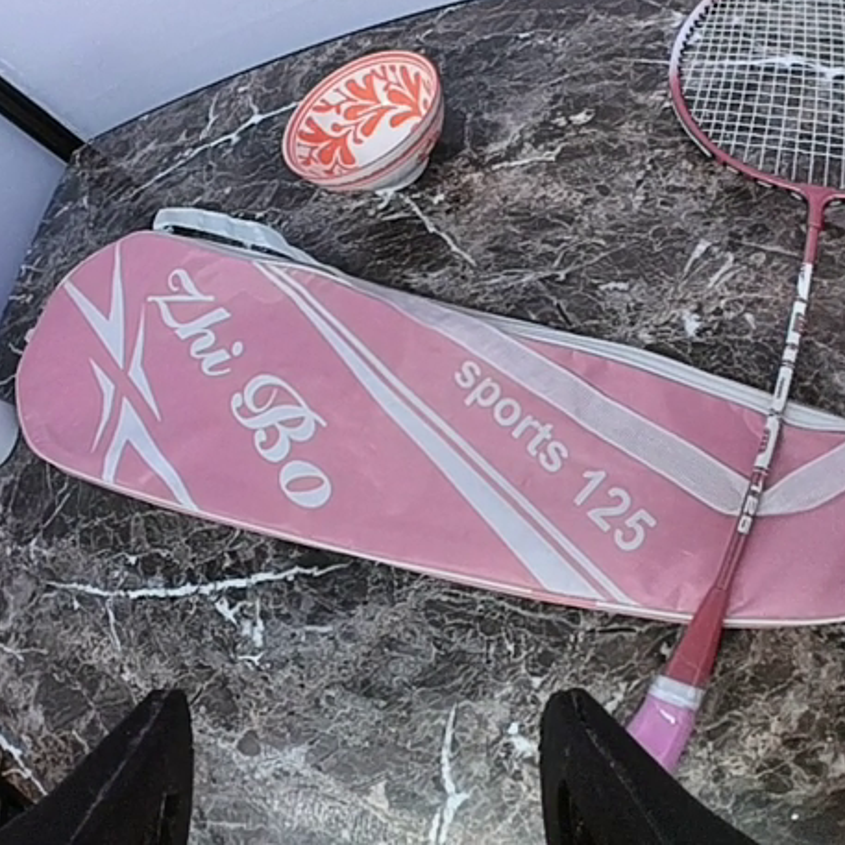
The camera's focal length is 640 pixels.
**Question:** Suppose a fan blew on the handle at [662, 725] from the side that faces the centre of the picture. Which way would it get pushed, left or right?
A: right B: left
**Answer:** A

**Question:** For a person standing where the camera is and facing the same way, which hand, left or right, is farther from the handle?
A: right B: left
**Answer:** B

